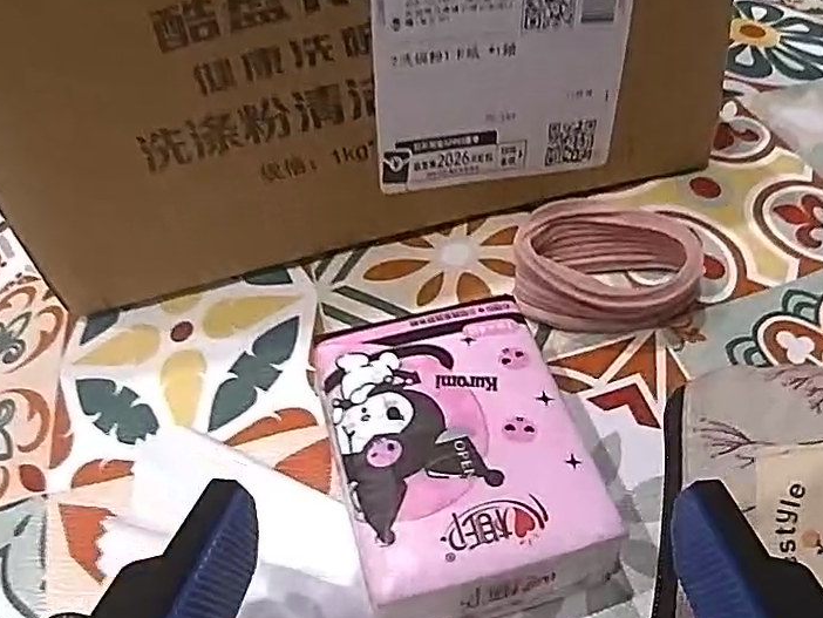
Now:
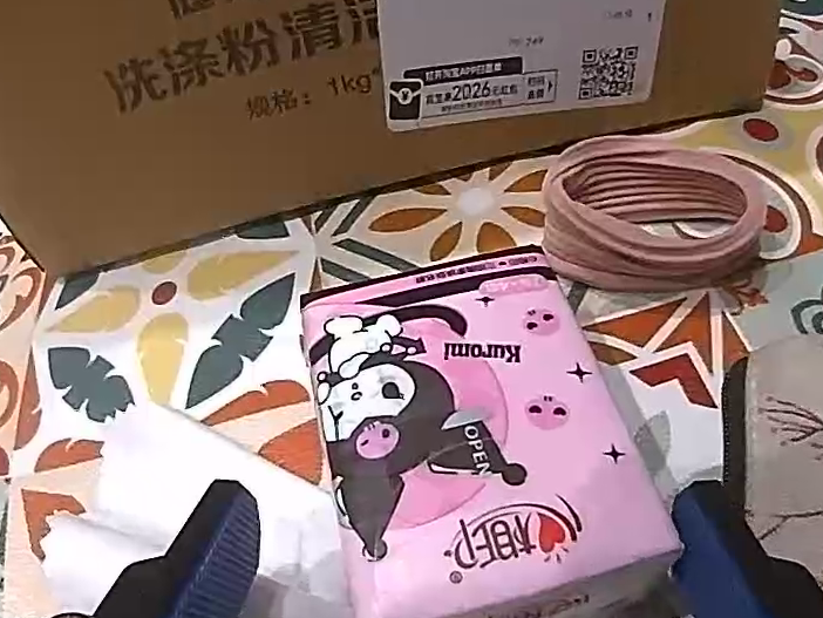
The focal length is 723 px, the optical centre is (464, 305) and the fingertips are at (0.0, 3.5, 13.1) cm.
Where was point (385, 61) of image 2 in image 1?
[380, 134]
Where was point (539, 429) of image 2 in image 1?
[513, 443]
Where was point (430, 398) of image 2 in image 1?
[426, 419]
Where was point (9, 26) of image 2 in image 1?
[56, 97]
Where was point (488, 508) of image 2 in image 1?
[474, 504]
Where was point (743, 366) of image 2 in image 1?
[681, 393]
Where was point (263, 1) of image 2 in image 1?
[278, 82]
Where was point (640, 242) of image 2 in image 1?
[596, 290]
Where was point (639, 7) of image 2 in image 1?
[598, 87]
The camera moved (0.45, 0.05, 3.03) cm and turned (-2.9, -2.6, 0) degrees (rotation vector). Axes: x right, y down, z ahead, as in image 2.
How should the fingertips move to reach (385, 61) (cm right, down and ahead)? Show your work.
In image 1: (380, 134)
Lens distortion: too large to triangulate
Depth ≈ 16.5 cm
Right of the camera ≈ -1.9 cm
Down from the camera ≈ -5.8 cm
From the fingertips = (right, down, depth) - fingertips = (-1.9, -5.8, 16.5) - (0.0, 3.5, 13.1) = (-1.9, -9.3, 3.4) cm
Between the fingers? no
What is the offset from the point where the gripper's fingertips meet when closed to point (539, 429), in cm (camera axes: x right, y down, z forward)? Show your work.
In image 1: (513, 443)
Lens distortion: small
With the camera's turn undone = (513, 443) rotated by (2.9, 2.6, 0) degrees = (546, 406)
Shift in y = 406 - 429 = -23 px
Pixels from centre = 406 - 305 = 101 px
Depth = (focal length · move down - pixels from centre · move ahead) / shift = (723 · 0.05 - 101 · 3.03) / (-23) = (36.15 - 306.03) / (-23) = -269.88 / (-23) = 11.7 cm
Right of the camera = (x - centre x) · depth / focal length = (539 - 464) · 11.7 / 723 = 1.2 cm
Down from the camera = (y - centre y) · depth / focal length = (429 - 305) · 11.7 / 723 = 2.0 cm
From the fingertips = (right, down, depth) - fingertips = (1.2, 2.0, 11.7) - (0.0, 3.5, 13.1) = (1.2, -1.5, -1.4) cm
Between the fingers? maybe
